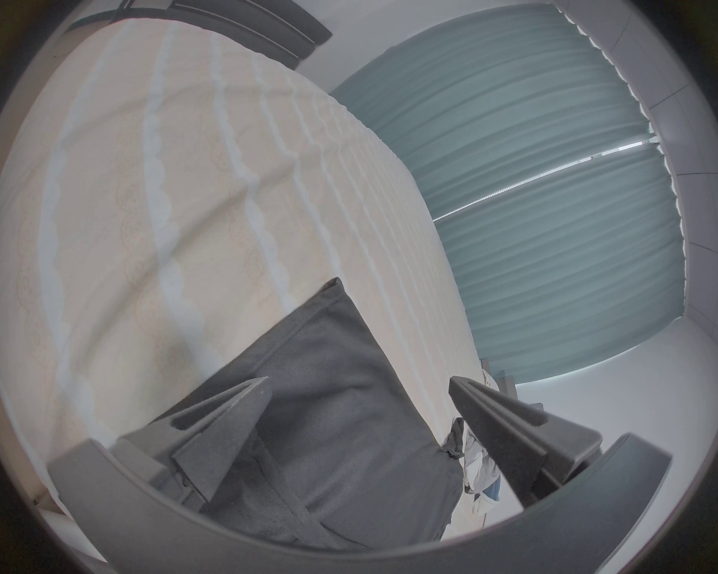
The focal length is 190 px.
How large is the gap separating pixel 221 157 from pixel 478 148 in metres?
1.622

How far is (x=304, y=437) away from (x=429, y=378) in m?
0.298

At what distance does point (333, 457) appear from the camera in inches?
5.18

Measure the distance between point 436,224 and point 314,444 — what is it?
1541 mm

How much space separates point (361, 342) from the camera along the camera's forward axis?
0.664 ft

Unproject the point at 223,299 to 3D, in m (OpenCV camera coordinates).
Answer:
(-0.089, 0.008, 0.112)

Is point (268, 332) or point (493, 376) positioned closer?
point (268, 332)

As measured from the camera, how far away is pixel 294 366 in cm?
13.8

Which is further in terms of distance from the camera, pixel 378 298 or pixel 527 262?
pixel 527 262

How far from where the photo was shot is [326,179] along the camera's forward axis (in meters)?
0.257

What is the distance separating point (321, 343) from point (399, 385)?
0.142m

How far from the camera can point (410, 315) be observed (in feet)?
1.151

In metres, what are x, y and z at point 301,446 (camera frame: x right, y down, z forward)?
(-0.042, 0.118, 0.116)

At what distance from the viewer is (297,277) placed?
170 mm

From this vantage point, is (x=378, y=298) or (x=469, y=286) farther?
(x=469, y=286)

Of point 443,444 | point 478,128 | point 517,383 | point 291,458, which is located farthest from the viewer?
point 517,383

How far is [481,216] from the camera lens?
3.986 ft

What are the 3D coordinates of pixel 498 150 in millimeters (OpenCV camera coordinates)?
(997, -970, 1005)

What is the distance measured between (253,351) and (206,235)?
86 millimetres

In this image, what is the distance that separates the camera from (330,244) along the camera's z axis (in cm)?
22.2

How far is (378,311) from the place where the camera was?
264 mm

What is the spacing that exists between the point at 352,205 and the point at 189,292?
259mm

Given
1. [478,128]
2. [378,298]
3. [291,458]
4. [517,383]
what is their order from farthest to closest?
[517,383]
[478,128]
[378,298]
[291,458]
